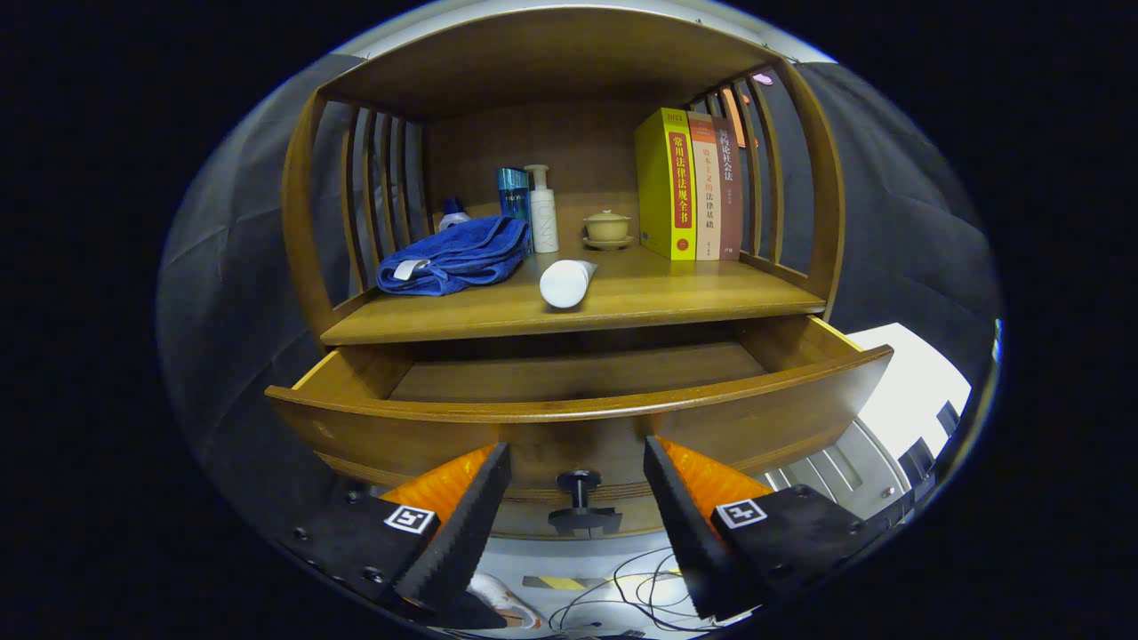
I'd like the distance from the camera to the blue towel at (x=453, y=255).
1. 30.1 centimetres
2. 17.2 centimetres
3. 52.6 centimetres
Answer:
1
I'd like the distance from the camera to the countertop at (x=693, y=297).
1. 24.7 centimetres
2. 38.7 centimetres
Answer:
1
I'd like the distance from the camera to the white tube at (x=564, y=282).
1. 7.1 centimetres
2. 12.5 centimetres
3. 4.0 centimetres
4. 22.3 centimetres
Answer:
4
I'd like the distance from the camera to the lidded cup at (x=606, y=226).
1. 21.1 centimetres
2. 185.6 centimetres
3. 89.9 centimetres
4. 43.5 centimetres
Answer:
4
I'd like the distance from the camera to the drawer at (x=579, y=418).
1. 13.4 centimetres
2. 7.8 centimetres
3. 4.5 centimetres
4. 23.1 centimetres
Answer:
1
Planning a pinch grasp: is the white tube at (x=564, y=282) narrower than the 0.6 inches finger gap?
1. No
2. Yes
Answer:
1
